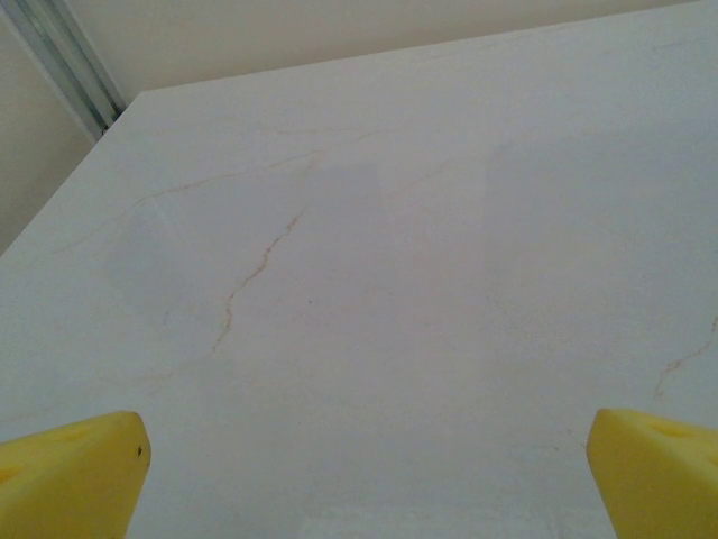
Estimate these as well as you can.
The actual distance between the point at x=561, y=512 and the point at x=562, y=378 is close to 4.7 cm.
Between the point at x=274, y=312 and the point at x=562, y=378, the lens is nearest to the point at x=562, y=378.
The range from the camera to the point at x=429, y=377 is 17.5 cm.
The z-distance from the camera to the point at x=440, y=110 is 31.3 cm.
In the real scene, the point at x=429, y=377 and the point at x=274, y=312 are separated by 8.2 cm, point to point.
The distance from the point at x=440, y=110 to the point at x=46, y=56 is 37.0 cm.
